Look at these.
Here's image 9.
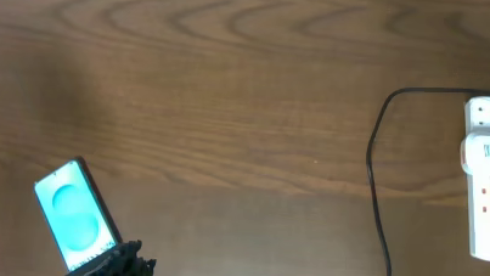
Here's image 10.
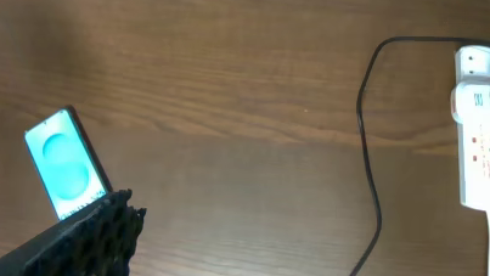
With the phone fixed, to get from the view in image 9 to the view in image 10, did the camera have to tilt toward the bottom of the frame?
yes
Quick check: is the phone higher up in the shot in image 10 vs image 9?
yes
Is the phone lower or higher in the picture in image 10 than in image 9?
higher
